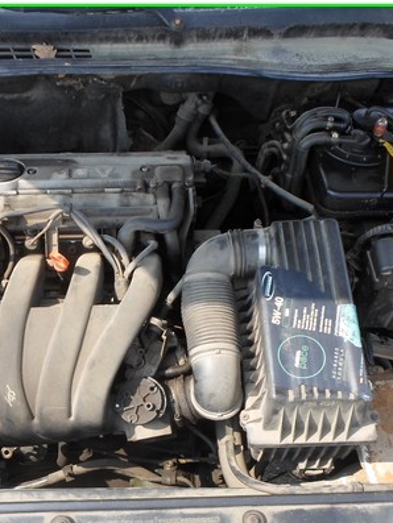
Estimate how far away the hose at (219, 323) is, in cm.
90.8
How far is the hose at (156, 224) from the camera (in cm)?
96.3
